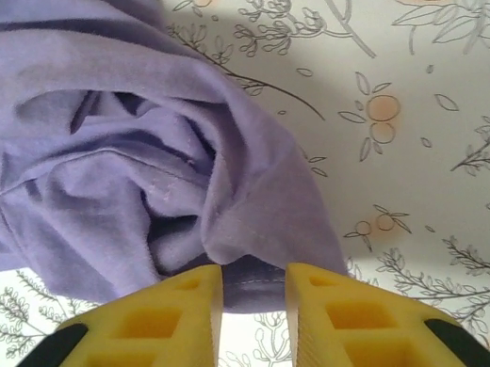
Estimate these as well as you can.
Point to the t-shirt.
(124, 151)
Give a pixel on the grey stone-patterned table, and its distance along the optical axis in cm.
No grey stone-patterned table in view, so I can't say.
